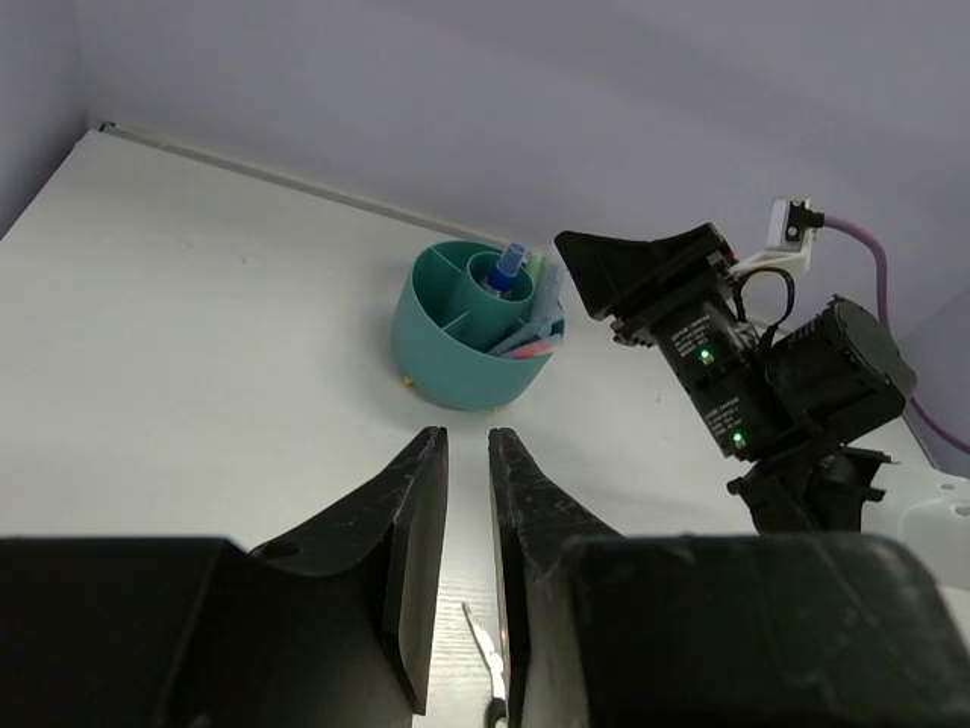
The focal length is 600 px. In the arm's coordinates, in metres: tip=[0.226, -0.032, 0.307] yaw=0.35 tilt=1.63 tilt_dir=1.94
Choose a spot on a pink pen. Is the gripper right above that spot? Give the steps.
Pink pen: pixel (540, 348)
Going straight down, the gripper lands at: (300, 716)
Gap right in the picture ≈ 0.138 m
Gap up in the picture ≈ 0.281 m
Picture right, in the arm's axes = (cos(yaw), sin(yaw)) = (cos(0.35), sin(0.35)) = (0.939, 0.343)
Picture up, in the arm's axes = (-sin(yaw), cos(yaw)) = (-0.343, 0.939)
Move = gap right · picture right + gap up · picture up = 0.138 · (0.939, 0.343) + 0.281 · (-0.343, 0.939) = (0.033, 0.311) m
New position = tip + move = (0.226, -0.032) + (0.033, 0.311) = (0.259, 0.279) m
Distance to move = √(0.033² + 0.311²) = 0.313 m
Lined up (within 0.02 m)? 0.313 ≥ 0.02, so no
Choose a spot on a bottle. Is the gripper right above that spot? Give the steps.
Bottle: pixel (500, 281)
Going straight down, the gripper lands at: (300, 716)
Gap right in the picture ≈ 0.088 m
Gap up in the picture ≈ 0.314 m
Picture right, in the arm's axes = (cos(yaw), sin(yaw)) = (cos(0.35), sin(0.35)) = (0.939, 0.343)
Picture up, in the arm's axes = (-sin(yaw), cos(yaw)) = (-0.343, 0.939)
Move = gap right · picture right + gap up · picture up = 0.088 · (0.939, 0.343) + 0.314 · (-0.343, 0.939) = (-0.025, 0.325) m
New position = tip + move = (0.226, -0.032) + (-0.025, 0.325) = (0.201, 0.293) m
Distance to move = √((-0.025)² + 0.325²) = 0.326 m
Lined up (within 0.02 m)? 0.326 ≥ 0.02, so no
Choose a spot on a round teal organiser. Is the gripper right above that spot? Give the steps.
Round teal organiser: pixel (432, 334)
Going straight down, the gripper lands at: (300, 716)
Gap right in the picture ≈ 0.042 m
Gap up in the picture ≈ 0.266 m
Picture right, in the arm's axes = (cos(yaw), sin(yaw)) = (cos(0.35), sin(0.35)) = (0.939, 0.343)
Picture up, in the arm's axes = (-sin(yaw), cos(yaw)) = (-0.343, 0.939)
Move = gap right · picture right + gap up · picture up = 0.042 · (0.939, 0.343) + 0.266 · (-0.343, 0.939) = (-0.052, 0.264) m
New position = tip + move = (0.226, -0.032) + (-0.052, 0.264) = (0.174, 0.232) m
Distance to move = √((-0.052)² + 0.264²) = 0.269 m
Lined up (within 0.02 m)? 0.269 ≥ 0.02, so no
